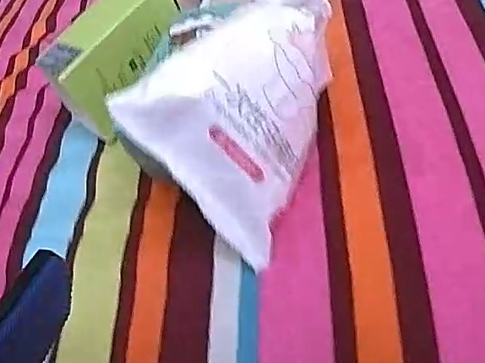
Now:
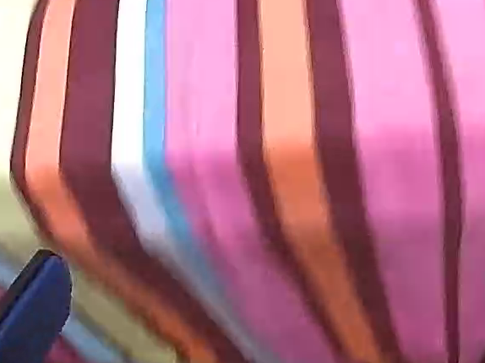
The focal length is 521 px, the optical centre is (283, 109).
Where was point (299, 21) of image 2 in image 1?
out of view
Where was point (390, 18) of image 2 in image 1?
out of view
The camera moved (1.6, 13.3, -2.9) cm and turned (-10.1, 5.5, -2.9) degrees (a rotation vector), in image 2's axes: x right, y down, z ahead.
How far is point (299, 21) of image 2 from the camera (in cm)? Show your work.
Same point in image 1: out of view, so can't triangulate
Depth by eye: about 18.2 cm
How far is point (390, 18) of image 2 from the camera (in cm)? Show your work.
Same point in image 1: out of view, so can't triangulate
Depth by eye: about 17.5 cm
